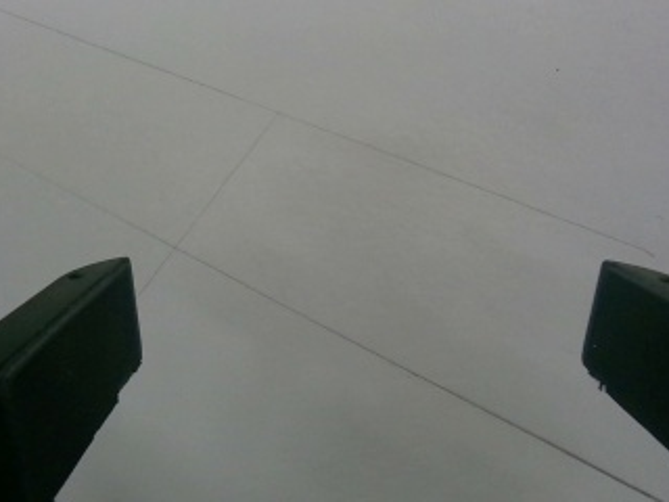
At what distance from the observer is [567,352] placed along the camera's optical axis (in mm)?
181

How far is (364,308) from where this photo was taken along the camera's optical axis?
194 millimetres

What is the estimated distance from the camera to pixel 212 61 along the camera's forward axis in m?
0.268

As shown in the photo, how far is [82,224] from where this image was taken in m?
0.223

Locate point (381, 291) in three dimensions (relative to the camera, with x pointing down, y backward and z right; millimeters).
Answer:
(18, -197, 20)

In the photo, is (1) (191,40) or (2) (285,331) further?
(1) (191,40)

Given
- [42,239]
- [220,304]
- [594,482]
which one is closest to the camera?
[594,482]

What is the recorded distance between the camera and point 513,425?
17.1cm

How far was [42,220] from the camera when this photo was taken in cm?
22.5

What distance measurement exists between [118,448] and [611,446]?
0.186 meters

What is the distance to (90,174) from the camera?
236mm

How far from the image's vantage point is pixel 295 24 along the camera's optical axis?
27.8 cm

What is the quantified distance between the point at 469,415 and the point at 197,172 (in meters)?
0.169

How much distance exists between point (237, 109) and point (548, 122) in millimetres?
162

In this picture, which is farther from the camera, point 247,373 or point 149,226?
point 149,226

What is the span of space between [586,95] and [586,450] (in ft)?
0.564

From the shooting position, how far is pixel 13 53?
0.936ft

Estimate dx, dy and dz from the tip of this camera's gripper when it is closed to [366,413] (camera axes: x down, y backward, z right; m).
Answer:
(0.056, -0.063, 0.008)

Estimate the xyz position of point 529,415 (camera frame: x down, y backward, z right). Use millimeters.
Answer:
(61, -172, 73)

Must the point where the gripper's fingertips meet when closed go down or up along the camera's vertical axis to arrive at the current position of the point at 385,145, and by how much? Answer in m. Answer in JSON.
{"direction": "up", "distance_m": 0.060}

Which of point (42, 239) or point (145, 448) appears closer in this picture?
point (145, 448)

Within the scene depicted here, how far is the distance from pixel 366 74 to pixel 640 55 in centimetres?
14.5

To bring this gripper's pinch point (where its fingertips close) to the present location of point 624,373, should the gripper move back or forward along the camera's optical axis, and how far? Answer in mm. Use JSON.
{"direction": "back", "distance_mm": 24}

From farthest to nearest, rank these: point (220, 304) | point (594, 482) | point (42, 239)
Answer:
1. point (42, 239)
2. point (220, 304)
3. point (594, 482)

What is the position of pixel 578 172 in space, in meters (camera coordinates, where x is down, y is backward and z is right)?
(-0.037, -0.216, 0.114)

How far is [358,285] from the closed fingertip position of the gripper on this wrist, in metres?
0.087

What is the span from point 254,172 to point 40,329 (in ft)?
0.578
